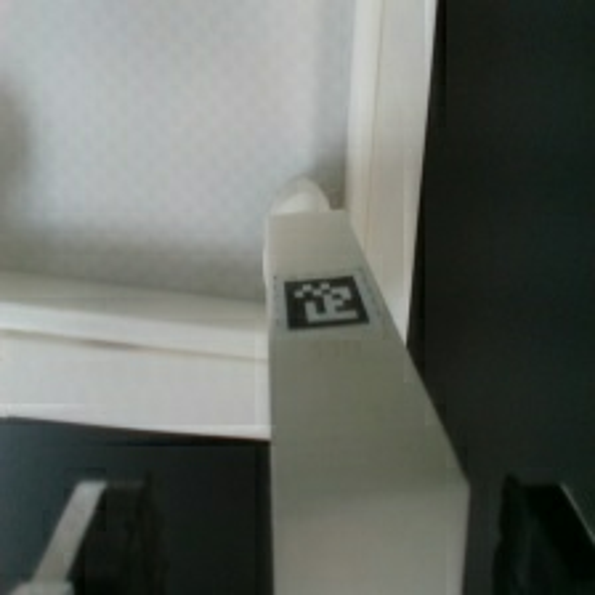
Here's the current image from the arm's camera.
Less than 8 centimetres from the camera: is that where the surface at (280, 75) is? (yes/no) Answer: no
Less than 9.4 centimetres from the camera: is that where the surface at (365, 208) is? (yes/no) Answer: no
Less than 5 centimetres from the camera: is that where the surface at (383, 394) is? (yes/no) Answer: no
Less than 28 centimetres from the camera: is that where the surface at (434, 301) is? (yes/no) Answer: yes
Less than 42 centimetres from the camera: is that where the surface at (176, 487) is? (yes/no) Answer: yes
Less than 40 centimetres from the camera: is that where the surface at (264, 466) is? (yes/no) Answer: yes
